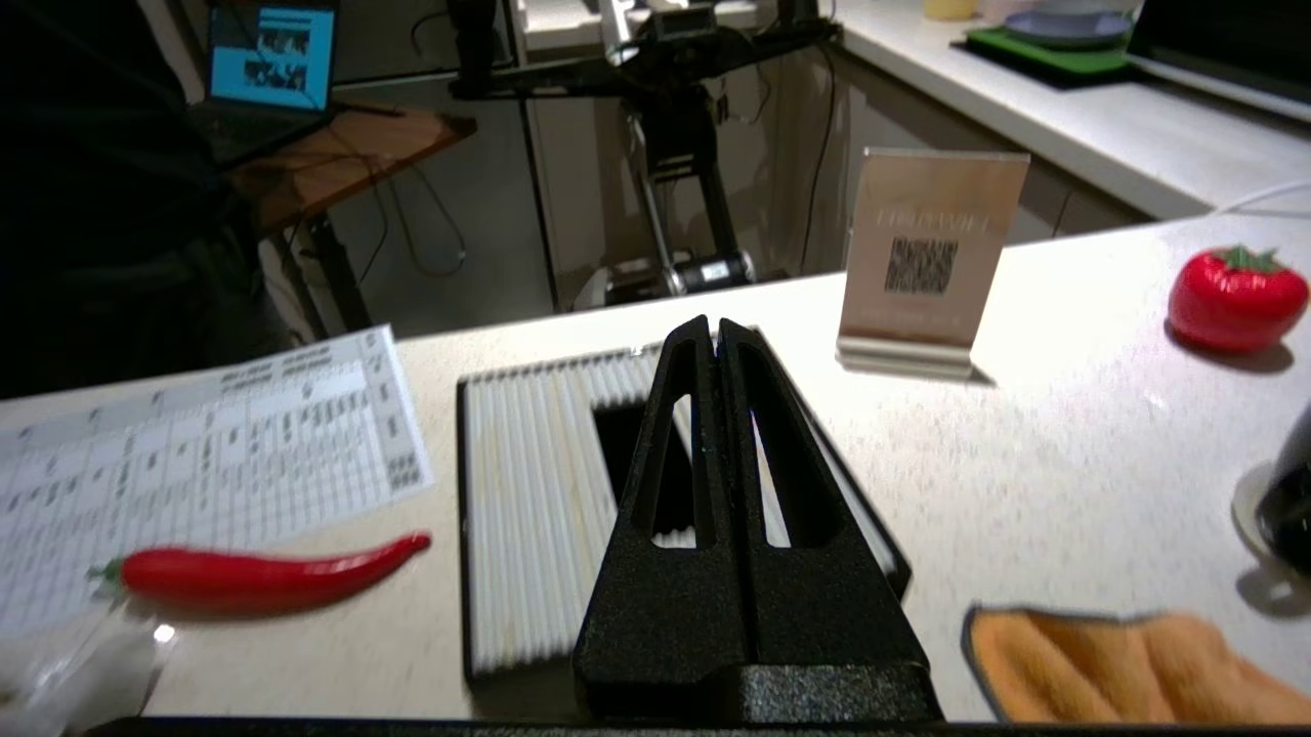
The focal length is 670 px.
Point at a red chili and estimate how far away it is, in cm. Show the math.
Position in the image: (257, 576)
Opposite edges: (125, 586), (396, 569)
Apparent span = √((396 − 125)² + (586 − 569)²) = 272 px
True span ≈ 14.1 cm
Distance = focal length × true span / apparent span = 670 × 14.1 / 272 = 34.7 cm
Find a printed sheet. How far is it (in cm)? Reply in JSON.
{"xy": [196, 430], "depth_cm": 47.5}
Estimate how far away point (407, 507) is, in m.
0.413
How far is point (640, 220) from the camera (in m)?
1.952
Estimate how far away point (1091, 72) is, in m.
0.964
